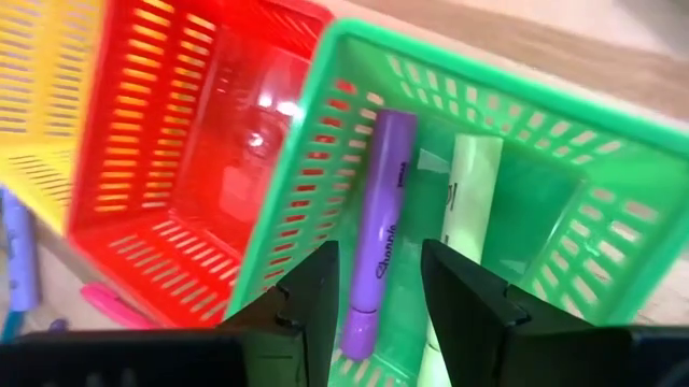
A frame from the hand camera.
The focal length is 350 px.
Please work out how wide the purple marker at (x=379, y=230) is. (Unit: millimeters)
roughly 15 millimeters
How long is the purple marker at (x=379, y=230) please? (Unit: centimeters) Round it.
roughly 12 centimeters
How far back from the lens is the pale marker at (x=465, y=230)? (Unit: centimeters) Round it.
roughly 14 centimeters
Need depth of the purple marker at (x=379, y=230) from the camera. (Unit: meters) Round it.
roughly 0.15 meters
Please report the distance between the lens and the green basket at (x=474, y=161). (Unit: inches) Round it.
roughly 5 inches
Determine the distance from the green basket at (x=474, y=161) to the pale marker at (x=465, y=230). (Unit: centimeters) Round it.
roughly 3 centimeters
